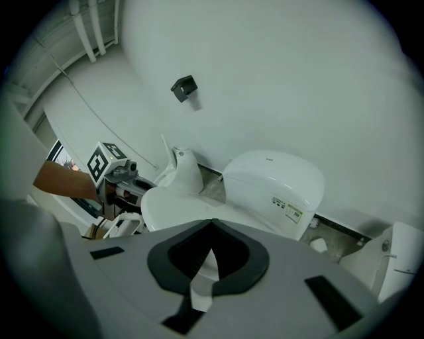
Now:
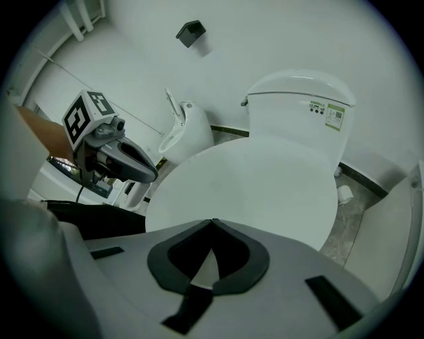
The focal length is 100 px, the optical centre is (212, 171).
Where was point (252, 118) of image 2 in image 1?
[228, 192]
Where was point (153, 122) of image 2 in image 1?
[149, 155]
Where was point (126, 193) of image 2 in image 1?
[117, 226]
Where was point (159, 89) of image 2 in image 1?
[157, 125]
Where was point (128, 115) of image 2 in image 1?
[126, 146]
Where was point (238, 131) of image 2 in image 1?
hidden
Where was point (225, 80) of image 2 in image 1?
[214, 135]
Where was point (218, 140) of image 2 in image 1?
[208, 182]
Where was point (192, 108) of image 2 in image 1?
[183, 156]
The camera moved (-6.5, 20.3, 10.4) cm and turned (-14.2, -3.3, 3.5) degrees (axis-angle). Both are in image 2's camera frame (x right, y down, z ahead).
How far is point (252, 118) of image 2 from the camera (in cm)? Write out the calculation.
In image 1: (228, 192)
Lens distortion: too large to triangulate
Depth by eye ≈ 38.7 cm
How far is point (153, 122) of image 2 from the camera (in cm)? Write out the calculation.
In image 1: (149, 155)
Lens distortion: too large to triangulate
Depth by eye ≈ 131.9 cm
